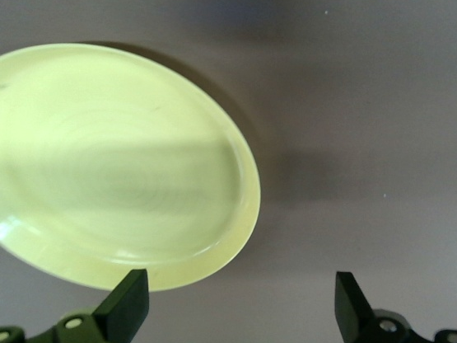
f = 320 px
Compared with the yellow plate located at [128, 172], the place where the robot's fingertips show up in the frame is lower.
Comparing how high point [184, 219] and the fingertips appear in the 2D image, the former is higher.
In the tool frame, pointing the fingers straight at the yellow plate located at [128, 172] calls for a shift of 7.9 centimeters left and 4.7 centimeters up.
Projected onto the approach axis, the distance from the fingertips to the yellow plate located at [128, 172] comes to 5.4 centimeters.
